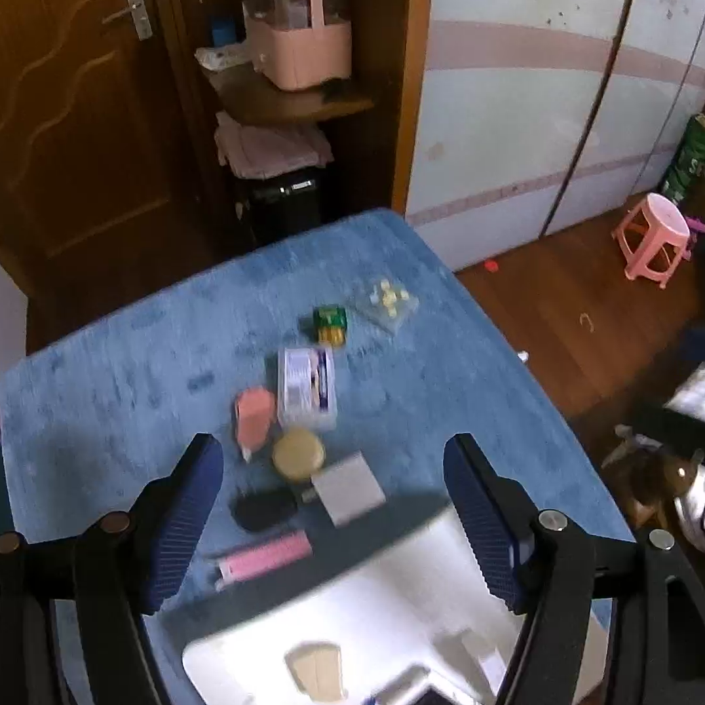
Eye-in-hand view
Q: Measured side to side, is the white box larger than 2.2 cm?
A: Yes.
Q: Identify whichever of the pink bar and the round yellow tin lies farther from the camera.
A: The round yellow tin.
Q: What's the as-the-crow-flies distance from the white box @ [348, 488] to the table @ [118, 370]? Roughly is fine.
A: 31 cm.
